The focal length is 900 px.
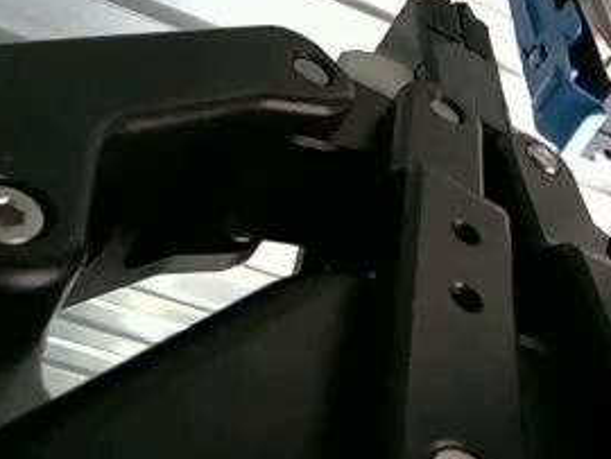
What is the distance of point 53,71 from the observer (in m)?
0.092

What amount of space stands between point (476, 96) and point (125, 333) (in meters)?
0.396

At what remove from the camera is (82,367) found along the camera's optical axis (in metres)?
0.523

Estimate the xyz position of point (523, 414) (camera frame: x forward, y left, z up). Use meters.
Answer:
(0.077, -0.018, -0.015)

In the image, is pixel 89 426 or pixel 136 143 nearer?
pixel 89 426

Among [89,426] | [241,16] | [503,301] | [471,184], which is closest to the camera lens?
[89,426]

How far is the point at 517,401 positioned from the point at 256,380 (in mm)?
22

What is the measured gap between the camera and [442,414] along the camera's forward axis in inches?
2.82

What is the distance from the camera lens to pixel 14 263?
0.236ft

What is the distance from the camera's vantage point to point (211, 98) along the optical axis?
0.100m

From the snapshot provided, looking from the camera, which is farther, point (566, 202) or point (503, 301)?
point (566, 202)

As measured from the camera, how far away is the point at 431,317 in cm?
8.1

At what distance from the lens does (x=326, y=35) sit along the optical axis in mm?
371

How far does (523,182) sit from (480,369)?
45 millimetres

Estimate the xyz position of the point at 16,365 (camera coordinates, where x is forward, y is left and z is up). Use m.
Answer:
(0.078, 0.024, -0.011)

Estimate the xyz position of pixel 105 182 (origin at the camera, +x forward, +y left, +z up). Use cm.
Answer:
(9.3, 2.0, 0.5)

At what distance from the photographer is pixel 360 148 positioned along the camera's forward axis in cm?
11.5

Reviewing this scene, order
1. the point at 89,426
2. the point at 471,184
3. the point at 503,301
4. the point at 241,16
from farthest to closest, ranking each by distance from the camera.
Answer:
1. the point at 241,16
2. the point at 471,184
3. the point at 503,301
4. the point at 89,426

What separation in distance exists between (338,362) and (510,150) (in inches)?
2.08

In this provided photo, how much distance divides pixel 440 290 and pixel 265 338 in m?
0.017

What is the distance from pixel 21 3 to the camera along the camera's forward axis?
1.203 ft

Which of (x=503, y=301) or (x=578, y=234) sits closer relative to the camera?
(x=503, y=301)

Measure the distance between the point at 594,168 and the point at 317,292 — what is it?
0.351 meters
